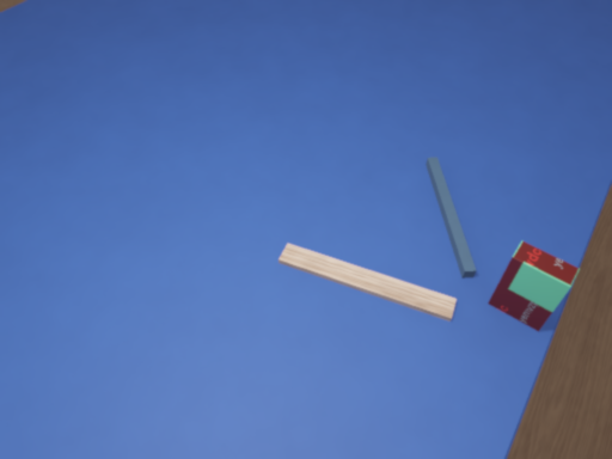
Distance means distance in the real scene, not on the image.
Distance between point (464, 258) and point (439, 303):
6.0 cm
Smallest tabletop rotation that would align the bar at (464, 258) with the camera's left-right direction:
86°
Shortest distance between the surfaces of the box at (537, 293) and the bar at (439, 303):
3.2 cm
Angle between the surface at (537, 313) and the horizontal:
90°
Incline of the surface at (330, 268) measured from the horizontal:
0°
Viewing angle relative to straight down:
41°
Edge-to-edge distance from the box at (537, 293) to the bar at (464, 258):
2.5 cm
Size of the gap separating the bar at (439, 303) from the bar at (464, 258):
3.2 cm
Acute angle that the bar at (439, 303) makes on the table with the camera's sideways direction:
22°
